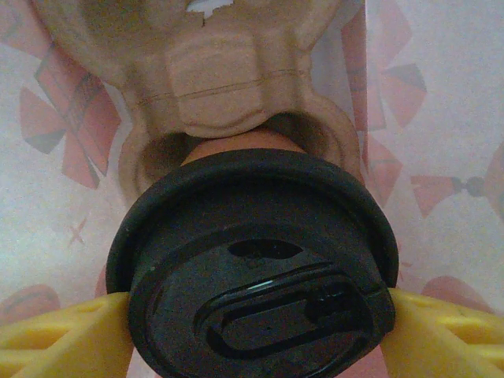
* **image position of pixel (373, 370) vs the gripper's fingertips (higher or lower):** lower
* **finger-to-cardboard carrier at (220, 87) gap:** 7.1 cm
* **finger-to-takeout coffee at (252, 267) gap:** 2.6 cm
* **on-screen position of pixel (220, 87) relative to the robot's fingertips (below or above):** above
